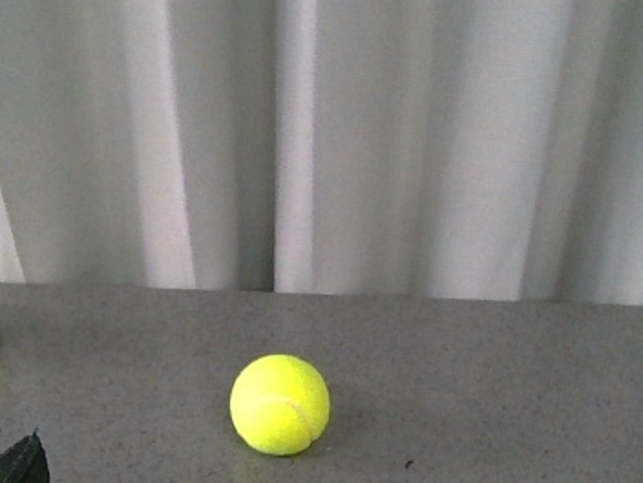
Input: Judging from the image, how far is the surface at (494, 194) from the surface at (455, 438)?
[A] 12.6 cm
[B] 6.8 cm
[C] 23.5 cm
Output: [C]
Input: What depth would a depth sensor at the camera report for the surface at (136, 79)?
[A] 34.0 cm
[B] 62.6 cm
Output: [B]
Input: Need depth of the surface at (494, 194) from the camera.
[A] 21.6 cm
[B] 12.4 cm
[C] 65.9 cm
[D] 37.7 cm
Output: [C]
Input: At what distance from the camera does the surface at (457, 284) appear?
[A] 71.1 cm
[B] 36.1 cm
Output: [A]
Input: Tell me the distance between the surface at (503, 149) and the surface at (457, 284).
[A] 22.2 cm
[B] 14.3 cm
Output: [B]
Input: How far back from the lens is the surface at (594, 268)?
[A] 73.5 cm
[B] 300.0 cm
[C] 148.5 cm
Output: [A]
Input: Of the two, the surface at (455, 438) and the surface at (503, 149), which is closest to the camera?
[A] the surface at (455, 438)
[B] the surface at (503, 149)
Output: [A]
